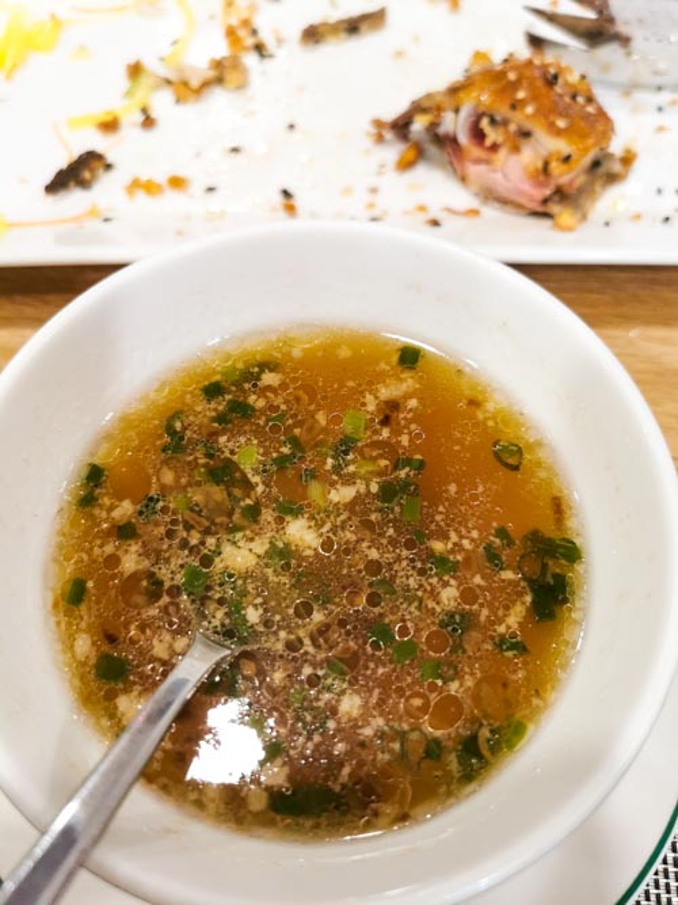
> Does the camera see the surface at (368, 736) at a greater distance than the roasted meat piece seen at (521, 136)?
No
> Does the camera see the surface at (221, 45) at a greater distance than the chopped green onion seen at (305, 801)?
Yes
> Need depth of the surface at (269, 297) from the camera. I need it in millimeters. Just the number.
231
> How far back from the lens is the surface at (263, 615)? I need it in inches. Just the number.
8.6
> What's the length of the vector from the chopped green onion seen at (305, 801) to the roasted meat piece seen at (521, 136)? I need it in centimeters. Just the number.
18.4
